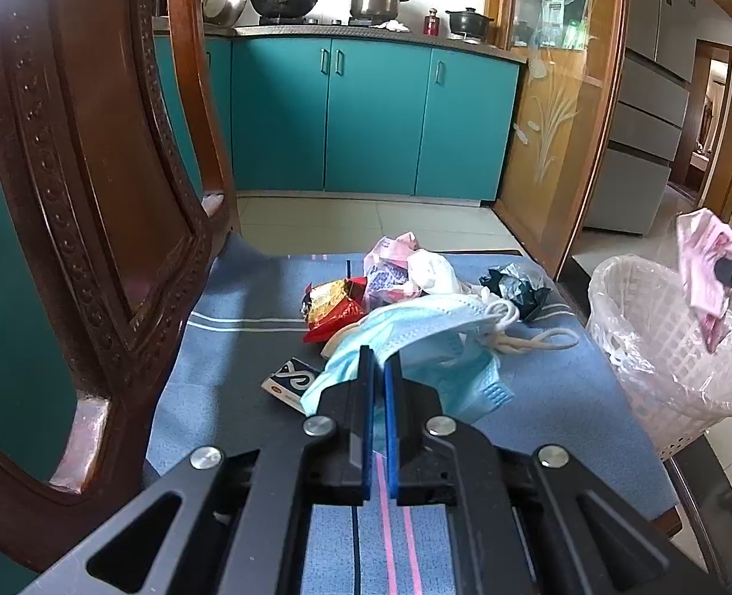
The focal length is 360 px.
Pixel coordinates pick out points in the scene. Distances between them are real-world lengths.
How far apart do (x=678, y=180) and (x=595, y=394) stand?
181.14 inches

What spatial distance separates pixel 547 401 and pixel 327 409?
263 mm

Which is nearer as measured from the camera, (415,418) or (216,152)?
(415,418)

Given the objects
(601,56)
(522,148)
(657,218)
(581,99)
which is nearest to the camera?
(601,56)

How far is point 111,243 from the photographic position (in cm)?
16.9

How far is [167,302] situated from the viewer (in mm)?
232

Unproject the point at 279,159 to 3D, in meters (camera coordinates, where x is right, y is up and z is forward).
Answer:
(-0.381, 0.594, 1.452)

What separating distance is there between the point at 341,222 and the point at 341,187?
235 mm

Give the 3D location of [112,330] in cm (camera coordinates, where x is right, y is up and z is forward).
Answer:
(-14.0, -2.1, 16.3)

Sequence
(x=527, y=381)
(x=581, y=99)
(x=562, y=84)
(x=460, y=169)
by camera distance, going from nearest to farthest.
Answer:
(x=527, y=381) < (x=581, y=99) < (x=562, y=84) < (x=460, y=169)

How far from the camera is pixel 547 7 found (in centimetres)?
100.0

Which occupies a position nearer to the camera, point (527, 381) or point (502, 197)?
point (527, 381)

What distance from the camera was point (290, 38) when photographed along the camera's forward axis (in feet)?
3.725

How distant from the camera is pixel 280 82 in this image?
49.10 inches

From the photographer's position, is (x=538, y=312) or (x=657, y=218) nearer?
(x=538, y=312)

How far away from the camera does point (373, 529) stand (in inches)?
7.82

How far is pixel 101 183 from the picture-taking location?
0.522ft

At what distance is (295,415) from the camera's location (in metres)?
0.268

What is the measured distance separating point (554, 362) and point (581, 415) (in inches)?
2.60

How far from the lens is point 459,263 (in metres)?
0.436

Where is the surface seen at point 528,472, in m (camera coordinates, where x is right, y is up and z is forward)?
(0.034, -0.038, 0.064)

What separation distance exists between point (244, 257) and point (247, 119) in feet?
4.003

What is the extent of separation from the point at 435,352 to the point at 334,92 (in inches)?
57.44
